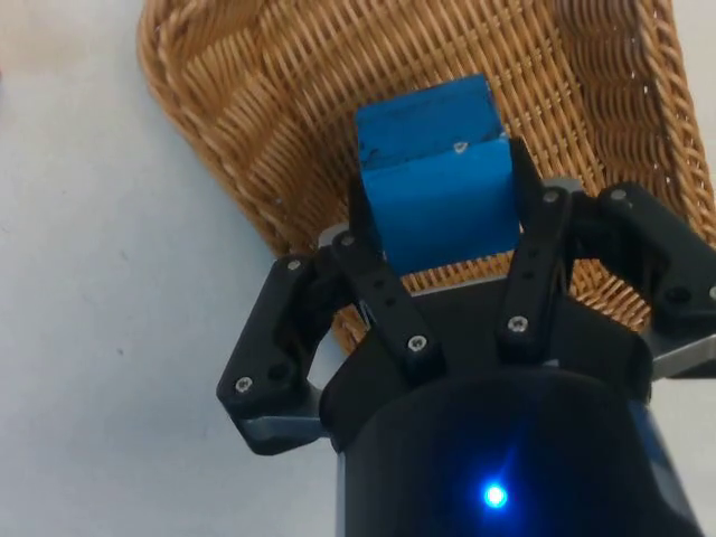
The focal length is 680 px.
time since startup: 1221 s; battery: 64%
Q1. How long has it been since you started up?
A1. 1221 s

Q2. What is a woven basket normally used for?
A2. holding or carrying things

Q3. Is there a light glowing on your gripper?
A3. Yes, a light on the gripper is glowing.

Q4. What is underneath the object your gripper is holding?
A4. a wicker basket

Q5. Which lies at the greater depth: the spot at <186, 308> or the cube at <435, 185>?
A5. The spot at <186, 308>

